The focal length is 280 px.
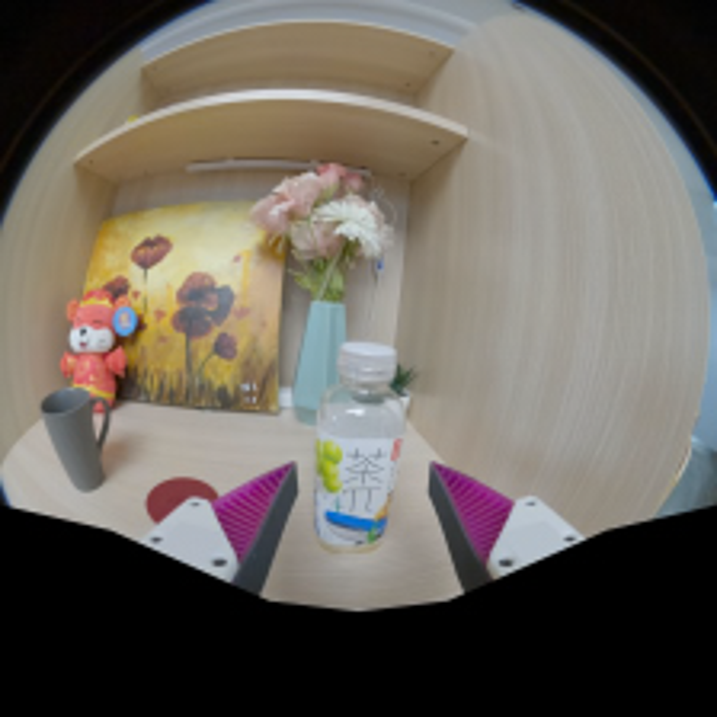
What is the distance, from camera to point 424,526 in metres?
0.244

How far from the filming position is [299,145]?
39.6cm

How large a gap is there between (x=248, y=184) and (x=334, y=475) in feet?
1.883

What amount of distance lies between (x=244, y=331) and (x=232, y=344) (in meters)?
0.032

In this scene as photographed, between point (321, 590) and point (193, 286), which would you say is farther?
point (193, 286)

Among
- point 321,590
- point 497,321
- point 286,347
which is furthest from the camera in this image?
point 286,347

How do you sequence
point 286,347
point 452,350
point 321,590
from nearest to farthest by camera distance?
point 321,590 → point 452,350 → point 286,347

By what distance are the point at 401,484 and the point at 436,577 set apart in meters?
0.149

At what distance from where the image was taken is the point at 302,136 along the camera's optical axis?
1.182ft

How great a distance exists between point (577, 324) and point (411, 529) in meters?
0.244

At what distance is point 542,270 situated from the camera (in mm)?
212

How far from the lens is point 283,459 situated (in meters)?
0.348

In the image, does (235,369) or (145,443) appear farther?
(235,369)

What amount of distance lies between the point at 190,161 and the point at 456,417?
0.698m

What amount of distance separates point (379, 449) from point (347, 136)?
0.469 metres

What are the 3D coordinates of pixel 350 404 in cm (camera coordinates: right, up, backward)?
(-0.6, -3.1, -18.1)

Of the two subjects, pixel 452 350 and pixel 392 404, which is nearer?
pixel 392 404

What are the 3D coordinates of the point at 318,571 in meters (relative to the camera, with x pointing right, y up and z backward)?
(-0.034, -0.176, -0.178)

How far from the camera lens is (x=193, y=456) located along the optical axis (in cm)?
30.8

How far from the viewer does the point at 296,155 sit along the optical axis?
0.437 metres

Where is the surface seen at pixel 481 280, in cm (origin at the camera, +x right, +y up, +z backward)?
(15.0, 9.5, -31.1)

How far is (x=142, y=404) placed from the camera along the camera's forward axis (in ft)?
1.352

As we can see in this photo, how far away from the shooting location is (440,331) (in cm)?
41.8
